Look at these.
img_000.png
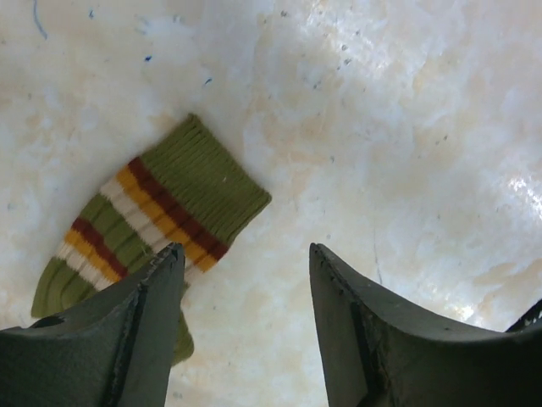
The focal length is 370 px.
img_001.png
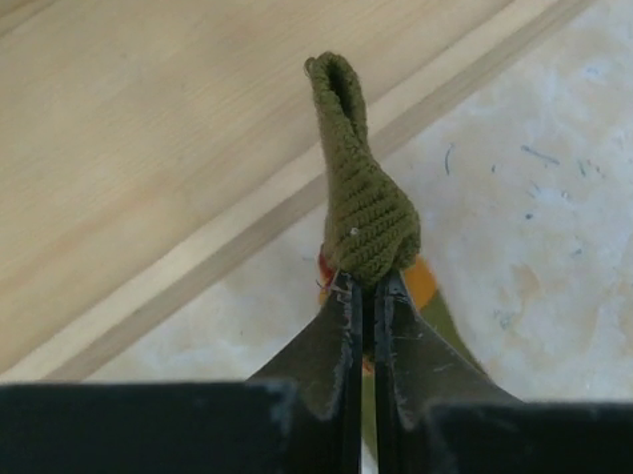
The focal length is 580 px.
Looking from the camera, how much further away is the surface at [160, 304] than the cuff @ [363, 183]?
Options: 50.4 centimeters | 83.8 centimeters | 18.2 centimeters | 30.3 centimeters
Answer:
18.2 centimeters
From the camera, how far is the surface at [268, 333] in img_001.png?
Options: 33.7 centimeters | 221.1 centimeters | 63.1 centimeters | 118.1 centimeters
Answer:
33.7 centimeters
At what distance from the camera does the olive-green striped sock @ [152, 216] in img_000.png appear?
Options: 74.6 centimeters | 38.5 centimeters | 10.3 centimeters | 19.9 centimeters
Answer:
19.9 centimeters
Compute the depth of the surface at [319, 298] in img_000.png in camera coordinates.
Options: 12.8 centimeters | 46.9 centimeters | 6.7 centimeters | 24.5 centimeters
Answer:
12.8 centimeters
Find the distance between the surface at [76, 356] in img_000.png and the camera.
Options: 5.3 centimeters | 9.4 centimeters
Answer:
5.3 centimeters
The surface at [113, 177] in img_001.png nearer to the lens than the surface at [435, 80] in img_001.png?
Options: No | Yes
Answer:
No
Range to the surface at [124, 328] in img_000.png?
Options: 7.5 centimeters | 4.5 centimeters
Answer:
7.5 centimeters
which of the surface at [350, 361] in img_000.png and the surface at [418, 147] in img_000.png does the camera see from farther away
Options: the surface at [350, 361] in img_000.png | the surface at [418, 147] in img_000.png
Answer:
the surface at [418, 147] in img_000.png
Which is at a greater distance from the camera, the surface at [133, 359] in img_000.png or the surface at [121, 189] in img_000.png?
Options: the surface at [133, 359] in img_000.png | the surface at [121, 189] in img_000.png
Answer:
the surface at [121, 189] in img_000.png
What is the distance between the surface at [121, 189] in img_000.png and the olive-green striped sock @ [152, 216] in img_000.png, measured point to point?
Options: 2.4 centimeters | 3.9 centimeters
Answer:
2.4 centimeters
